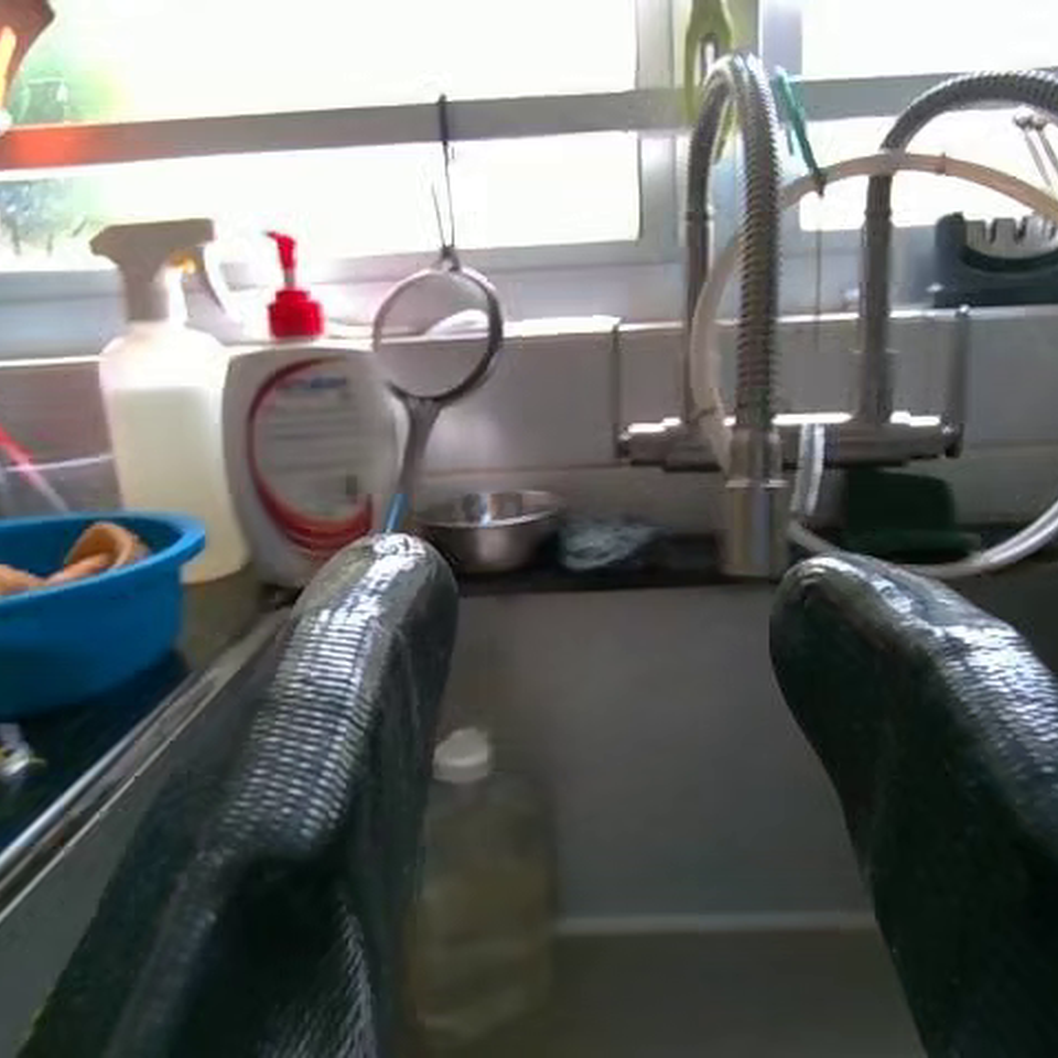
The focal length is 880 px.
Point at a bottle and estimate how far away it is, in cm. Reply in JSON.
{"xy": [164, 369], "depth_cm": 49.1}
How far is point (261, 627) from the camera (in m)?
0.449
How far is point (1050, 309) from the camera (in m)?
0.525
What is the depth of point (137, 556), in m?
0.412
